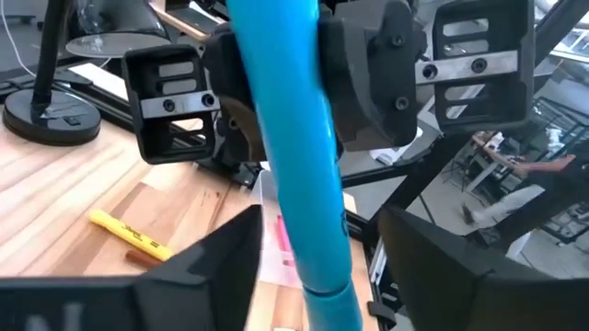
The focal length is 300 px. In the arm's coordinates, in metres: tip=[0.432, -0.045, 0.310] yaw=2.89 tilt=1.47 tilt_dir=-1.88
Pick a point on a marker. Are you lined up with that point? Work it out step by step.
Marker: pixel (294, 157)
Spot straight below the gripper: below the picture
Offset right in the picture ~ -0.025 m
Offset up in the picture ~ -0.013 m (as if seen from straight overhead; perspective puts the point's pixel above the landing spot)
Picture right, in the arm's axes = (cos(yaw), sin(yaw)) = (cos(2.89), sin(2.89)) = (-0.969, 0.249)
Picture up, in the arm's axes = (-sin(yaw), cos(yaw)) = (-0.249, -0.969)
Move = offset right * picture right + offset up * picture up = -0.025 * (-0.969, 0.249) + (-0.013) * (-0.249, -0.969) = (0.027, 0.006) m
Target = tip + move = (0.432, -0.045) + (0.027, 0.006) = (0.459, -0.039) m
Distance to move = sqrt(0.027**2 + 0.006**2) = 0.028 m
Lined up (within 0.02 m)? 0.028 >= 0.02, so no
